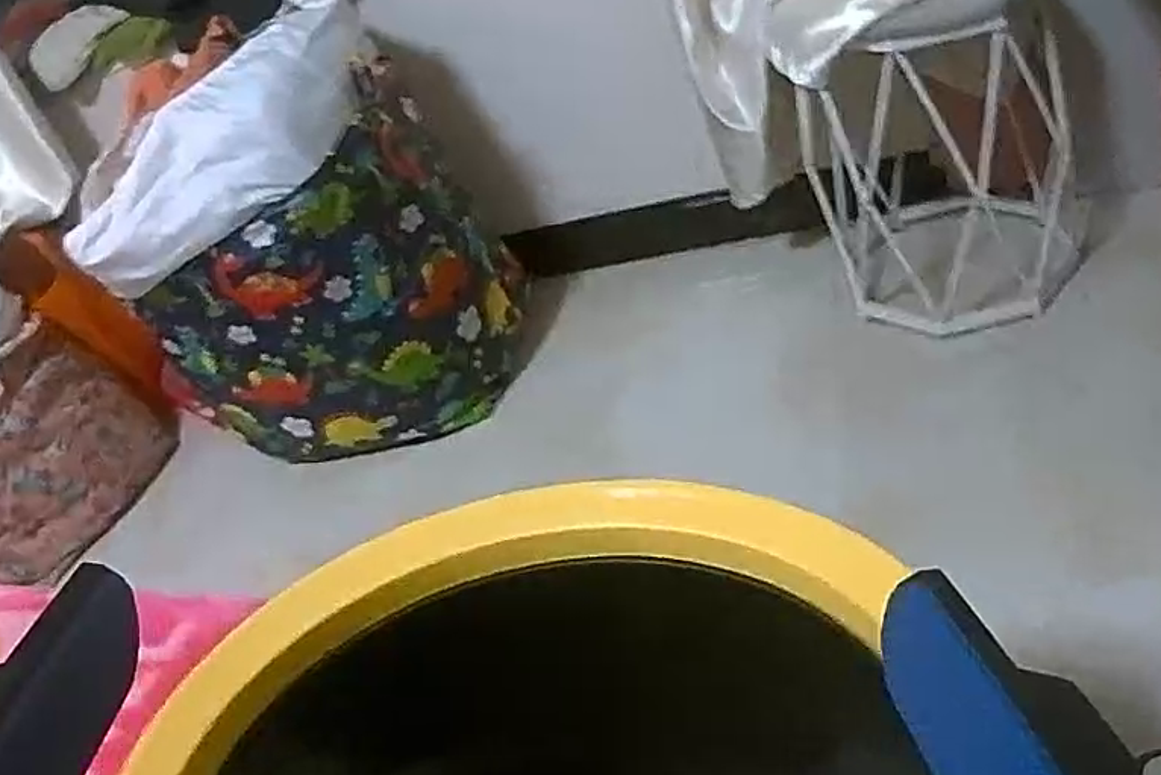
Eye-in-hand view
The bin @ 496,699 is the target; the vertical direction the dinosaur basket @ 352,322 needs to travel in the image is down.
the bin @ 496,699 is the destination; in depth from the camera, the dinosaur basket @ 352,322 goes closer
